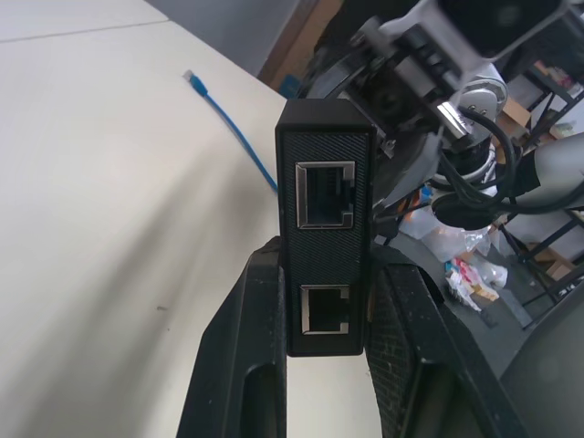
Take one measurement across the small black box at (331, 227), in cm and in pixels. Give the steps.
Actual size: about 2.0 cm
Edge pixels: (280, 227), (370, 227)
Size in pixels = 370 - 280 = 90 px
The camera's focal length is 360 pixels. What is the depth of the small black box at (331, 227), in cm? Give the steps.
Depth = focal length * actual size / size in pixels = 360 * 2.0 / 90 = 8.0 cm
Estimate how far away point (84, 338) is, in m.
0.173
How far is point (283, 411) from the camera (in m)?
0.064
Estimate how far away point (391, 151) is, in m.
0.156
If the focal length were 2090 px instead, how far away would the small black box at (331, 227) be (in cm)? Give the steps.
Depth = focal length * actual size / size in pixels = 2090 * 2.0 / 90 = 46.4 cm
